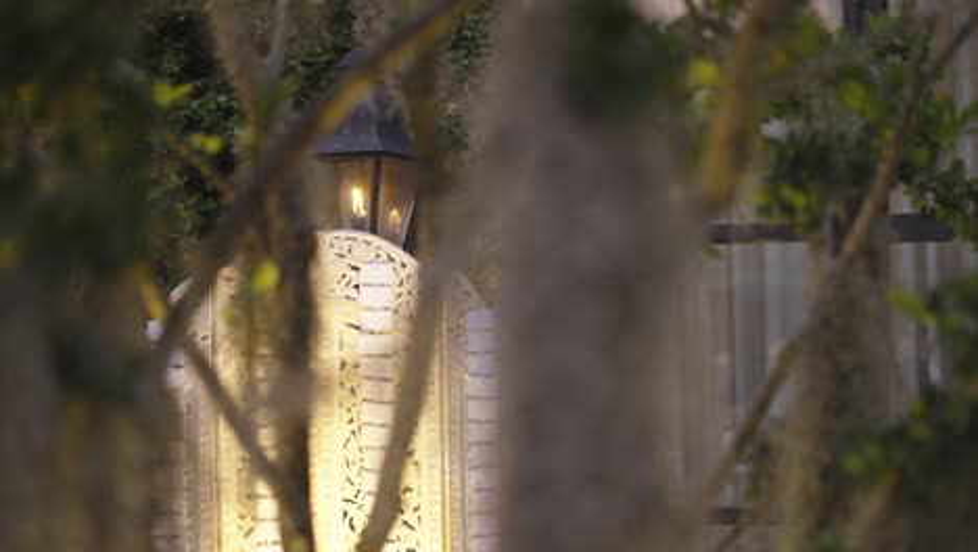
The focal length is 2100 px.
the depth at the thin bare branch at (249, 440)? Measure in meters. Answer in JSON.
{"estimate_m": 3.214}
